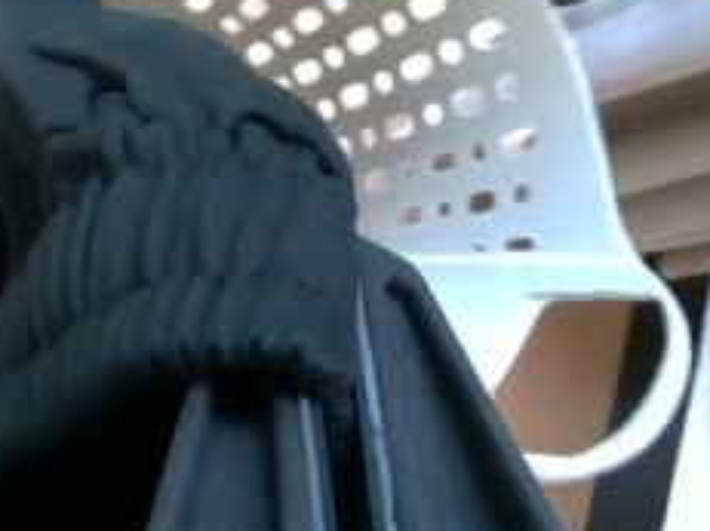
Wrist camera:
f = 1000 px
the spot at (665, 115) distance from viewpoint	90 centimeters
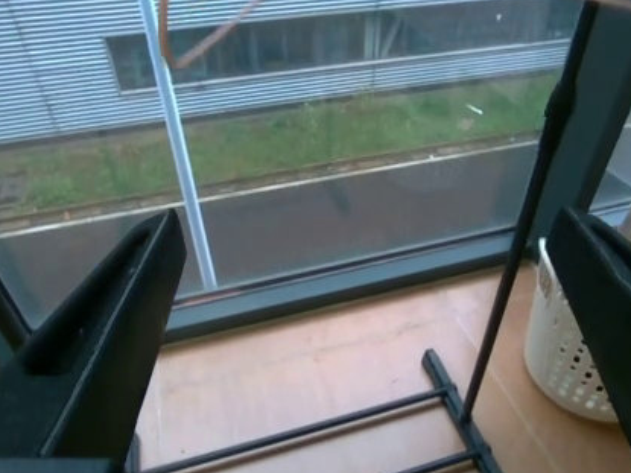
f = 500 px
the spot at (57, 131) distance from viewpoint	95 centimeters
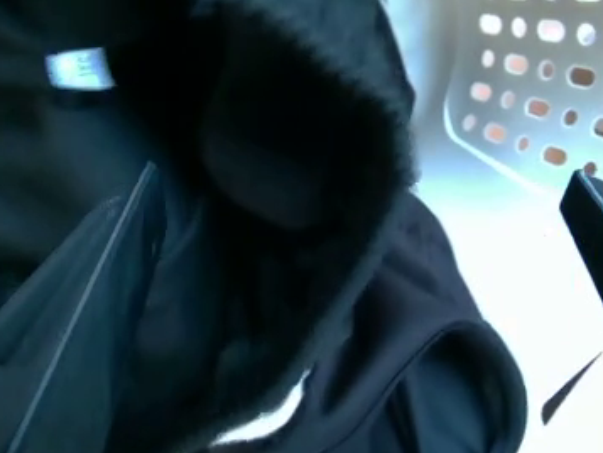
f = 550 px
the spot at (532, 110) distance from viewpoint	46 centimeters
